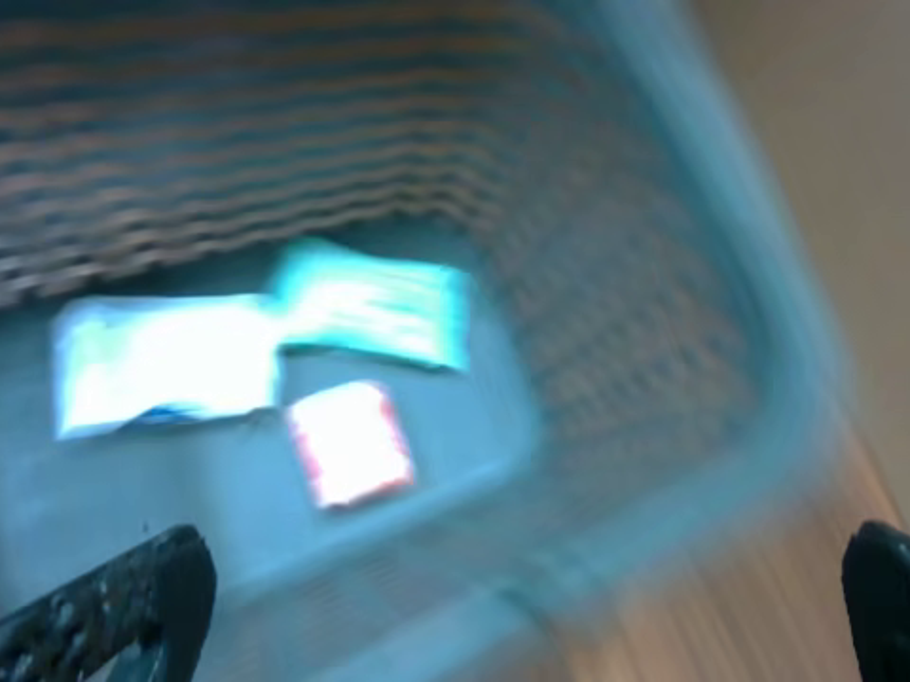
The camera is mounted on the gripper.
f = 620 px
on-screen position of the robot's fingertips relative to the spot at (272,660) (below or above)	above
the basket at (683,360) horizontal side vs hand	right
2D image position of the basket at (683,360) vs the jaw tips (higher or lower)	higher
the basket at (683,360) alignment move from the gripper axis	right 8.5 cm, down 8.8 cm
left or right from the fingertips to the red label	left
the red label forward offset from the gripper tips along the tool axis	27.6 cm
